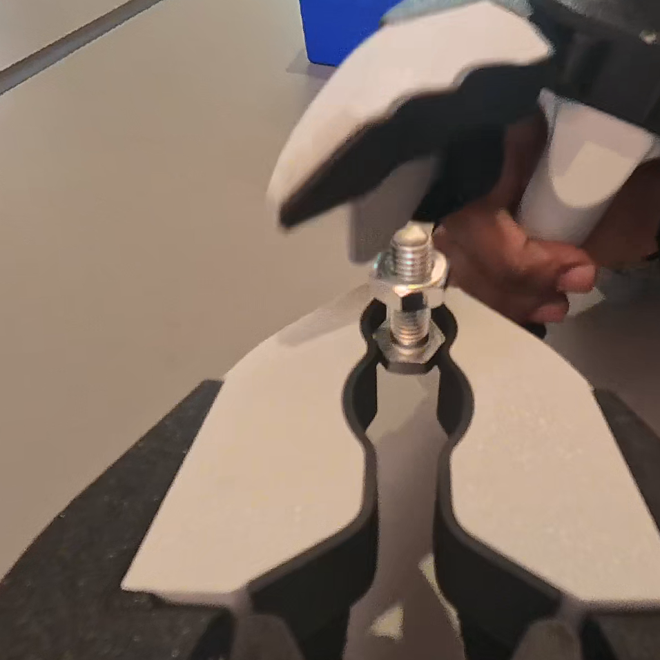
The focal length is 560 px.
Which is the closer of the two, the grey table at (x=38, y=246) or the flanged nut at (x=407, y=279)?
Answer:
The flanged nut
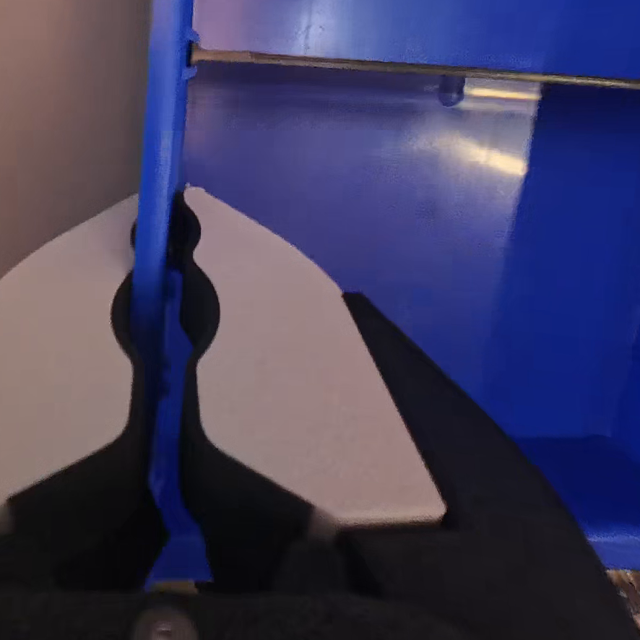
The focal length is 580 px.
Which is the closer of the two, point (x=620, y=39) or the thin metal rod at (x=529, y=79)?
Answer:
The thin metal rod at (x=529, y=79)
